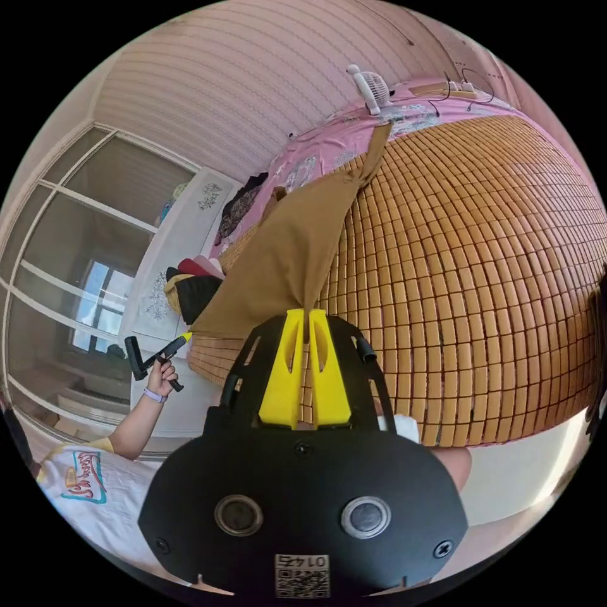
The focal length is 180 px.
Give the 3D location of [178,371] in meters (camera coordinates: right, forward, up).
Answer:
(-0.906, 1.044, -0.443)

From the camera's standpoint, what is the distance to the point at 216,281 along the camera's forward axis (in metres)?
0.708

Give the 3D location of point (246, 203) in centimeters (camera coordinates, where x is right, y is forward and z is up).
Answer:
(-37.7, 99.3, 68.7)

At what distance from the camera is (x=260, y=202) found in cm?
89.0

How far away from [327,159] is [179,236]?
3.814ft

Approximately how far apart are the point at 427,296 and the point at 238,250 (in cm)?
85.4

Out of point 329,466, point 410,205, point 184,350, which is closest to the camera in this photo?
point 329,466

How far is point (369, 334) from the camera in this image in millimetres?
275

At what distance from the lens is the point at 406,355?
0.226m

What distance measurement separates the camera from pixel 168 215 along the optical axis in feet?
3.356

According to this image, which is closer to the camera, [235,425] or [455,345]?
[235,425]

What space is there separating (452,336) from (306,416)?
28.1cm

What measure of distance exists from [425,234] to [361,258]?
5.11 inches

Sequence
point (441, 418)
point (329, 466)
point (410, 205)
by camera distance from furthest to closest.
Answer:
1. point (410, 205)
2. point (441, 418)
3. point (329, 466)

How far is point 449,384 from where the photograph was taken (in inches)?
6.81

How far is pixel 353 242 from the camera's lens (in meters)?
0.354

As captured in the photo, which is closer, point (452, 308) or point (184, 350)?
point (452, 308)

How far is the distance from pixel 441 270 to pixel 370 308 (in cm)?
13.3

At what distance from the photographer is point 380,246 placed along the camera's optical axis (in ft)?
1.001

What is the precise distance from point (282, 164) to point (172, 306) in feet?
3.533

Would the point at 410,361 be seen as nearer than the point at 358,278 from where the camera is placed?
Yes

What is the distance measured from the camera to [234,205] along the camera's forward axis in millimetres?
1030

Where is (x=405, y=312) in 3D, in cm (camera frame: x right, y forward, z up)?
(15.4, 24.5, -0.3)
